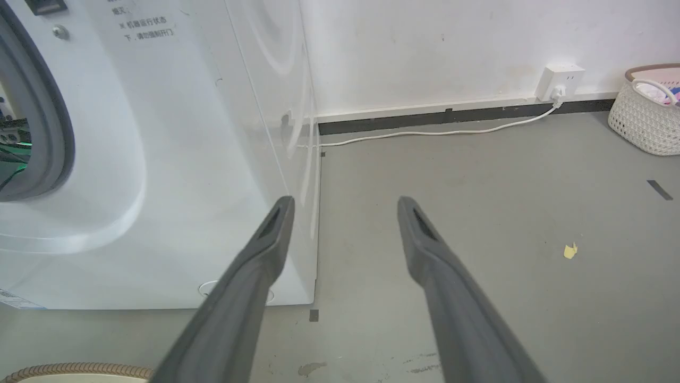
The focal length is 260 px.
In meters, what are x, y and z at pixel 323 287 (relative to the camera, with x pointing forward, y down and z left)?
(0.500, 0.189, 0.028)

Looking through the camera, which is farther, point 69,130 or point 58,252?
point 58,252

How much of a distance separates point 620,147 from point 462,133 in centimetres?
40.9

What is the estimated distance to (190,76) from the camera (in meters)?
0.16

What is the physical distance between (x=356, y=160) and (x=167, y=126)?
0.58 m

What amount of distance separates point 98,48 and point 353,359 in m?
0.48

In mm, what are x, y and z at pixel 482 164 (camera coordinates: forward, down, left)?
(672, -65, -375)

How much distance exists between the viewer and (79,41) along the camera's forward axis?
159 millimetres

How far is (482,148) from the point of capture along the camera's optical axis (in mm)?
710

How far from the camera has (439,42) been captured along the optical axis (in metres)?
0.64

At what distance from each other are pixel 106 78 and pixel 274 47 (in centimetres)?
17.8

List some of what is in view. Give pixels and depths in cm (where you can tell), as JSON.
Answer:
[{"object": "washing machine", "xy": [176, 159], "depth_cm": 20.7}, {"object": "white cord", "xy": [436, 132]}, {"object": "wall socket", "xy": [561, 80], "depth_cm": 68.3}, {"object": "yellow scrap", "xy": [570, 250], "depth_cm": 49.5}]

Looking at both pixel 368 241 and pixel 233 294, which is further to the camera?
pixel 368 241

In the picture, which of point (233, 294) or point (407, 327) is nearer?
point (233, 294)

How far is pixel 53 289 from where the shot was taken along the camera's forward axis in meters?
0.40

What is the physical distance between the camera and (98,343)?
458 millimetres

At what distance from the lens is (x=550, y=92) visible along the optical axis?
2.328ft

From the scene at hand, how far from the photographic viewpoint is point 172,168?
21.3 centimetres
